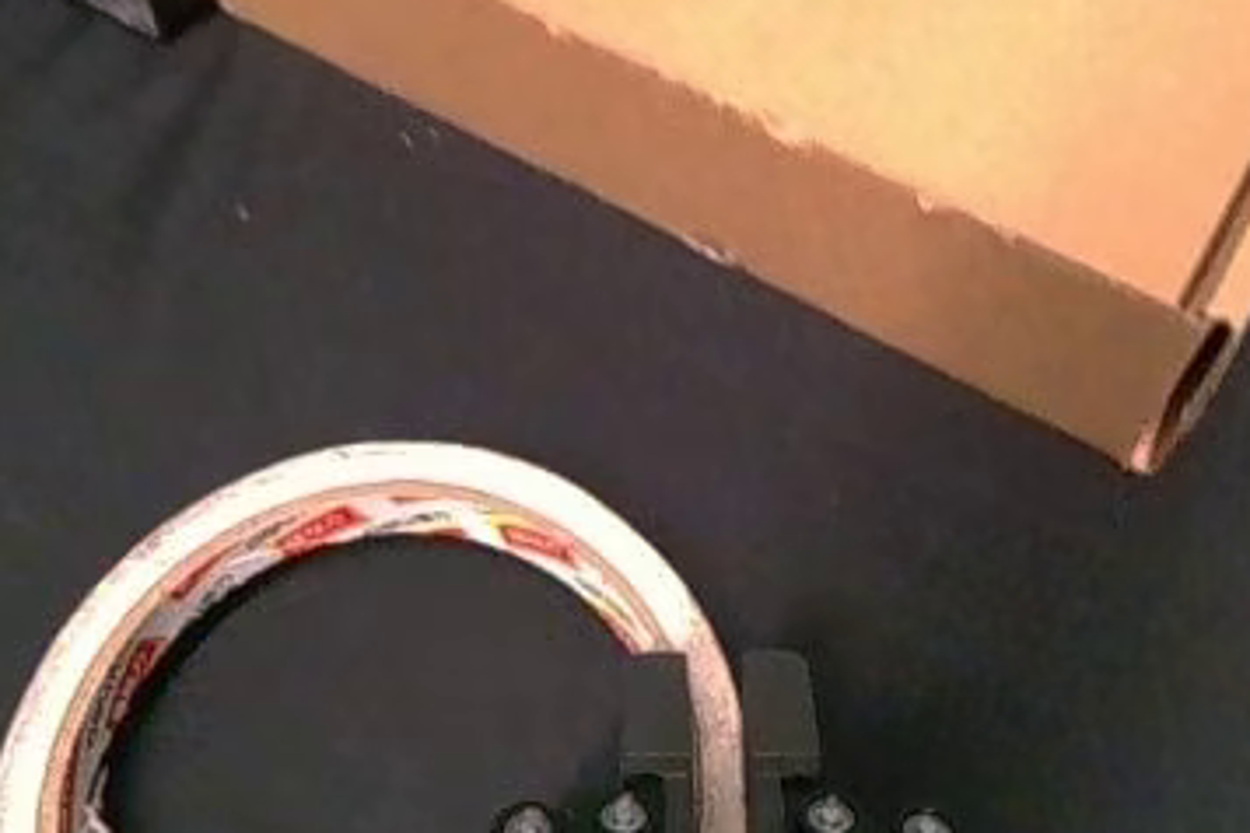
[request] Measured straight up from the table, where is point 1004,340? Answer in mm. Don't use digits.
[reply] sixteen millimetres
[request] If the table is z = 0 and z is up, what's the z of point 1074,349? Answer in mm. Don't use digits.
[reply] twenty-two millimetres
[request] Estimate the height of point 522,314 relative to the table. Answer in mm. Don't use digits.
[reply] zero millimetres
